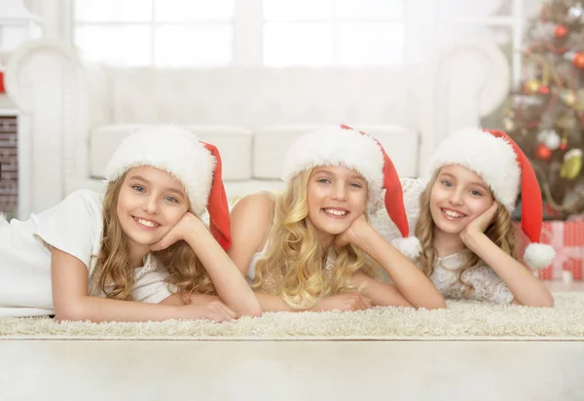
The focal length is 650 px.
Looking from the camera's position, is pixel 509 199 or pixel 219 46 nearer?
pixel 509 199

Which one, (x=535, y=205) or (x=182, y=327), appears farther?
(x=535, y=205)

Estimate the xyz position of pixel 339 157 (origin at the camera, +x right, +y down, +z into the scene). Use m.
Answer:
(0.10, -0.09, 1.39)

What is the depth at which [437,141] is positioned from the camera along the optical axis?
2.51m

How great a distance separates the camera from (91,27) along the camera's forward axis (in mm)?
3488

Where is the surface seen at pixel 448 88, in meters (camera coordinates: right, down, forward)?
(0.60, -0.43, 2.51)

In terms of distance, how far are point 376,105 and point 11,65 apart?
1491 mm

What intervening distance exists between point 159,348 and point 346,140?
0.63 metres

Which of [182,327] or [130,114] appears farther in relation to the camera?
[130,114]

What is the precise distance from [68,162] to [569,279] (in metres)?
1.84

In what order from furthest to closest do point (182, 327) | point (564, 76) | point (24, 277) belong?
point (564, 76) → point (24, 277) → point (182, 327)

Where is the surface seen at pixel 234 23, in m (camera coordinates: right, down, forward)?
(-0.31, -0.94, 3.47)

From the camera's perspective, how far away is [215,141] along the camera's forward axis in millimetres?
2398

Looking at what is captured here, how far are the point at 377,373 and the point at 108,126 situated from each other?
6.22ft

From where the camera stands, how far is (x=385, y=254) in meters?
1.36

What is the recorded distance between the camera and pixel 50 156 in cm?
245

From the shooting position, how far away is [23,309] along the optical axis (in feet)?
4.19

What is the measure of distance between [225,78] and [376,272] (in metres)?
1.61

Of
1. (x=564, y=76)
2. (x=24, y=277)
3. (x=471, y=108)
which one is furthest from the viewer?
(x=564, y=76)

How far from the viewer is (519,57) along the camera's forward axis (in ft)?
11.3

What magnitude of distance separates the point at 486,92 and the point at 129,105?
1.52 metres

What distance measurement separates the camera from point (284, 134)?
7.88ft

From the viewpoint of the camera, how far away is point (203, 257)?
4.06 ft
